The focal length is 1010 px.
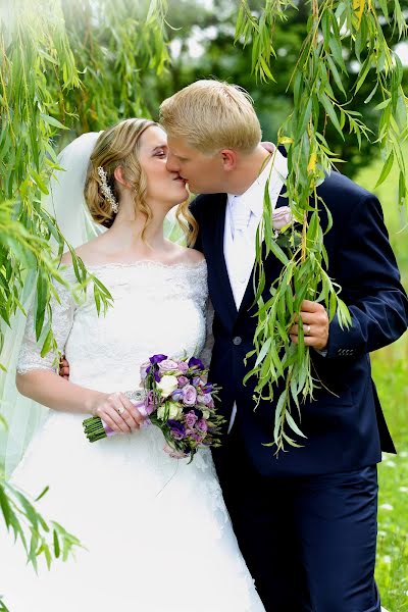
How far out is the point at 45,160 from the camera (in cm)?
302

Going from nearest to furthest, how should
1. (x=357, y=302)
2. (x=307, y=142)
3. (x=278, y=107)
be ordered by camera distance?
1. (x=307, y=142)
2. (x=357, y=302)
3. (x=278, y=107)

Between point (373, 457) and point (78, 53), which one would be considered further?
point (78, 53)

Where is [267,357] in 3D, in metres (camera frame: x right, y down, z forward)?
(0.17, 0.14, 2.71)

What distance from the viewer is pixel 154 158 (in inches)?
140

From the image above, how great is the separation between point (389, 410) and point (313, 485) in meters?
5.00

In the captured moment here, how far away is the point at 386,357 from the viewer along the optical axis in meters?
9.67

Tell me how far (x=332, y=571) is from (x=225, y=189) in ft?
4.25

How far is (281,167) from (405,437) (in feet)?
15.3

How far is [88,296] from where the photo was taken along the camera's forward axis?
349cm

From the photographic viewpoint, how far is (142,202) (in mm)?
3561

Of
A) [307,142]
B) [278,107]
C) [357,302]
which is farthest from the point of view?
[278,107]

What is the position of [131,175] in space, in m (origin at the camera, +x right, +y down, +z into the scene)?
(-0.26, -0.46, 3.58)

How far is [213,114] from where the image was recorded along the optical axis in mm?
3264

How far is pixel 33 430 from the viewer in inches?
155

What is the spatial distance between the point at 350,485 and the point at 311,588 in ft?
1.17

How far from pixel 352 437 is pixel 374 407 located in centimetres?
24

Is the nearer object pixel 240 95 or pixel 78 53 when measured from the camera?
pixel 240 95

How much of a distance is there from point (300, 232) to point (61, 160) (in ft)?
3.89

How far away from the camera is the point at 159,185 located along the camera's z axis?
11.6 ft

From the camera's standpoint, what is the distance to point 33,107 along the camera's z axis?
9.48 ft

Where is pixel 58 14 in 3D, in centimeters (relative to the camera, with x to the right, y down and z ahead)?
(-45, -91, 313)

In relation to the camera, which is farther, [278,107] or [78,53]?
[278,107]
